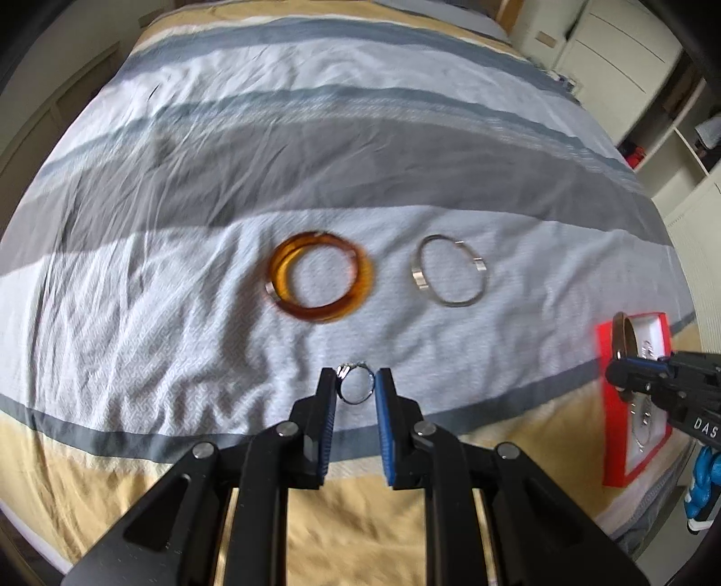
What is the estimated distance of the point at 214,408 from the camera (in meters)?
0.165

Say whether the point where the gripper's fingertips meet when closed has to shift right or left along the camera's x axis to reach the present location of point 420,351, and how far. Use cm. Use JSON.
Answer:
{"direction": "right", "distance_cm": 4.8}

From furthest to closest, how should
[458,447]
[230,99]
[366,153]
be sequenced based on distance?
1. [230,99]
2. [366,153]
3. [458,447]

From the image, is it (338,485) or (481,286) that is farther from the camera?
(481,286)

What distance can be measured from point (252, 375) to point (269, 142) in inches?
9.72

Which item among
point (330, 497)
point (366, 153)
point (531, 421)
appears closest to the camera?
point (330, 497)

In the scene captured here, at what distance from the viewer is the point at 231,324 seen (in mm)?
185

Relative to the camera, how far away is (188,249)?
0.668ft

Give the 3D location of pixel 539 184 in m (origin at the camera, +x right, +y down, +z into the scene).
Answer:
(0.256, -0.167, 0.299)

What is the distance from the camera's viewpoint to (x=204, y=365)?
0.169m

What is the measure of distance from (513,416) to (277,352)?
0.639 feet

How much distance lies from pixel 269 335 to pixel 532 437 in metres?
0.234

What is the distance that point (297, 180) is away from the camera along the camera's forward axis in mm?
245

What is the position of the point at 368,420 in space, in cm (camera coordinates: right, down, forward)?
(0.8, 8.2, 18.2)

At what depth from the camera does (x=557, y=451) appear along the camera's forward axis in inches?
6.97

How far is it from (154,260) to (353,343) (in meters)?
0.189

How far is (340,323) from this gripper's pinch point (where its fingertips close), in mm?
74

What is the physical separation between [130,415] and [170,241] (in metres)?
0.153

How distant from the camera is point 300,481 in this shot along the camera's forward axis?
0.207ft

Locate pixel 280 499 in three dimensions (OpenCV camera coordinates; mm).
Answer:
(-17, 43, 48)

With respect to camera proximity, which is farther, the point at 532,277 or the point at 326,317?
the point at 532,277

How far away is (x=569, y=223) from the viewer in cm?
28.2

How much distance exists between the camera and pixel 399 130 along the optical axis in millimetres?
293

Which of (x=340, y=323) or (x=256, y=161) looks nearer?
(x=340, y=323)

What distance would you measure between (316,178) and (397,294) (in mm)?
139

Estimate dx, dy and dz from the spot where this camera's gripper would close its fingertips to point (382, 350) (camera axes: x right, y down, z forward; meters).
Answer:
(0.019, -0.001, 0.068)

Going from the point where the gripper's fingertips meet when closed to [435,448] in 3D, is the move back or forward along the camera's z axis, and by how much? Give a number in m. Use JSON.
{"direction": "back", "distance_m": 0.064}
